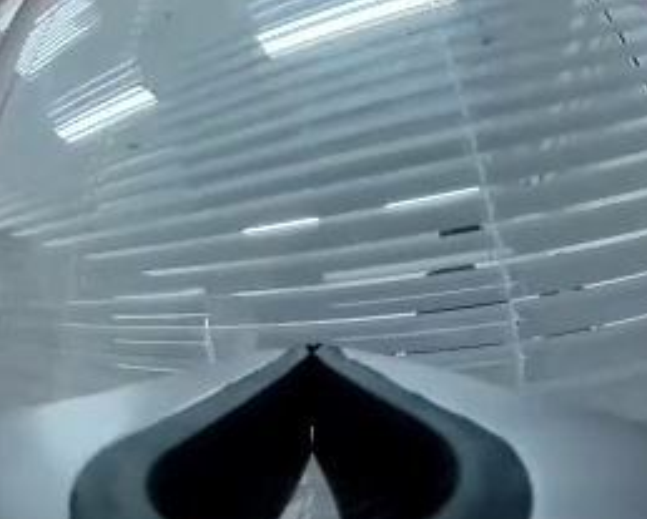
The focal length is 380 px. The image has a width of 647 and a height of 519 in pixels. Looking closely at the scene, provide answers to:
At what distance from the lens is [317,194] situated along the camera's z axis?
240 millimetres

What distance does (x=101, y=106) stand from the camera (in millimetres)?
367

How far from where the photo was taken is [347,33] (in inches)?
10.10

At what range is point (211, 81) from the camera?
0.30 meters

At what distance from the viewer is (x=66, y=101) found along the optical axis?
0.41 metres

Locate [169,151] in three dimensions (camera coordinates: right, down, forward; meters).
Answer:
(-0.134, -0.088, 0.302)

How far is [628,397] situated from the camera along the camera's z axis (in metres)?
0.16

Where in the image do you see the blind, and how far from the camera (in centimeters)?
(470, 169), 20.4 centimeters

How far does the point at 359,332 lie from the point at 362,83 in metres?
0.16

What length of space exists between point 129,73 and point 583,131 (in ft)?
1.42

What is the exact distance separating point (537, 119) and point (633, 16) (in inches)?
4.17

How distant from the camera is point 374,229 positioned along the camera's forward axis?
221 mm

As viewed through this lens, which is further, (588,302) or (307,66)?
(307,66)

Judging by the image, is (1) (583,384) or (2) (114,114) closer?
(1) (583,384)

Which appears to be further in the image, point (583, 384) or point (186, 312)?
point (186, 312)

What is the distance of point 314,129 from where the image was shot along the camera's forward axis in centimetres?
25.0

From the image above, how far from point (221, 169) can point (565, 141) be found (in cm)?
23.3

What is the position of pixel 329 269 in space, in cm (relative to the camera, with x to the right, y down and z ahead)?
(0.4, 0.6, 22.8)
